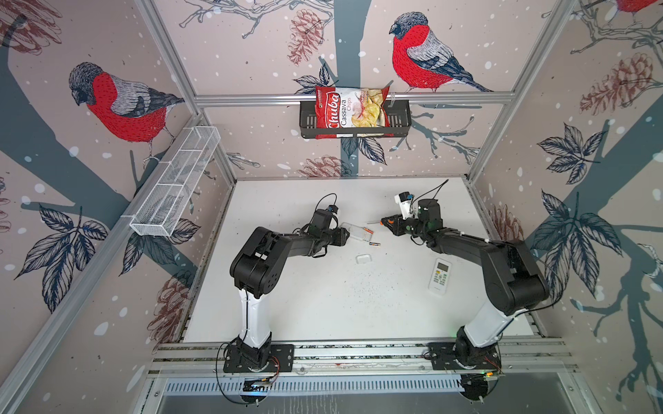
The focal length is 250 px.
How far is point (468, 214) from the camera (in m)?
1.099
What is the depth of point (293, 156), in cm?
118.7
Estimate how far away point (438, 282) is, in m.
0.884
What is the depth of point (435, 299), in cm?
85.9
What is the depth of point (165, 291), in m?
0.808
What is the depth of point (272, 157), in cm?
118.8
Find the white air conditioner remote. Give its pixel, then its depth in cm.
(439, 277), 89.4 cm
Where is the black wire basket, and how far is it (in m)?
(400, 114), 0.961 m
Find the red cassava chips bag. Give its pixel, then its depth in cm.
(335, 108), 88.4 cm
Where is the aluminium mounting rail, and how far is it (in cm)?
(523, 356), 75.8 cm
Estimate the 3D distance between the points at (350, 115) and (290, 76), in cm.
26.4
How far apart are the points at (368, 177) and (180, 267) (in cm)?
88.7
